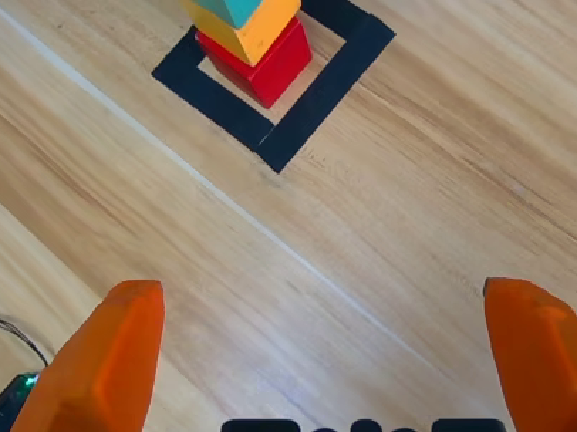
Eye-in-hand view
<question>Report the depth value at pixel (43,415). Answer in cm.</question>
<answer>9 centimetres</answer>
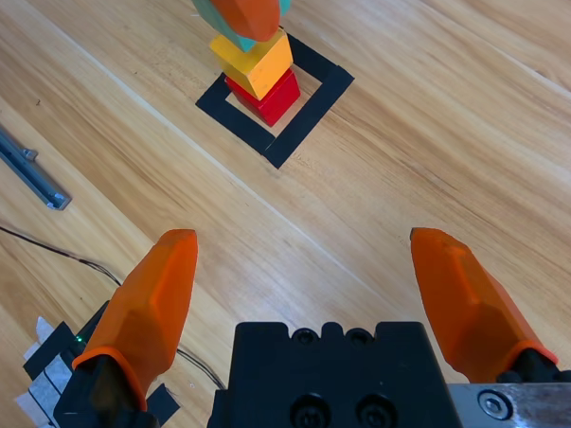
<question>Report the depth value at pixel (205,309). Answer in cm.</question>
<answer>31 centimetres</answer>
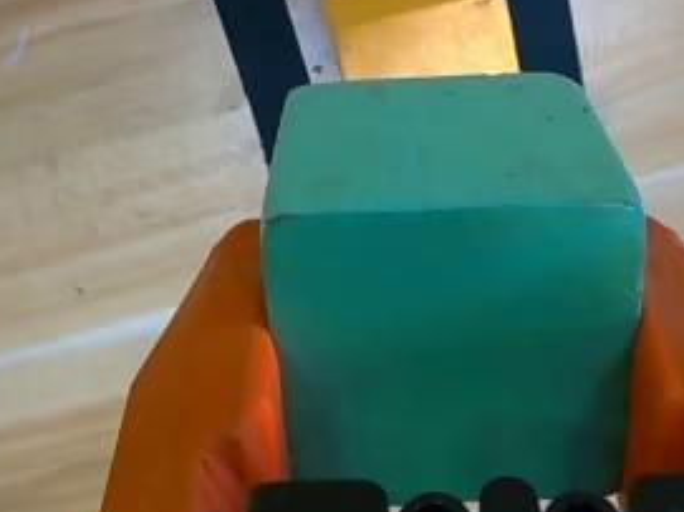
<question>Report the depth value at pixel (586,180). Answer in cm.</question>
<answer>11 centimetres</answer>
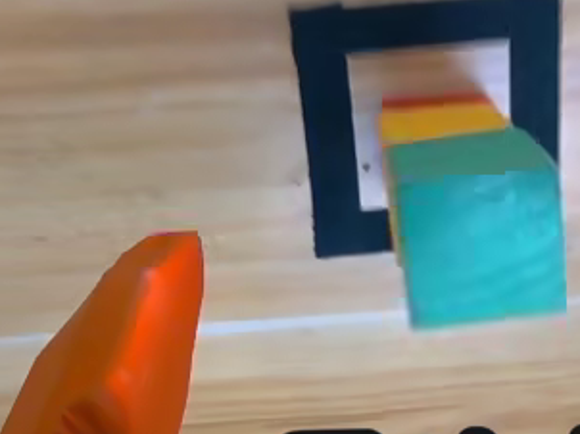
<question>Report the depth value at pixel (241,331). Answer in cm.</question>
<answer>34 centimetres</answer>
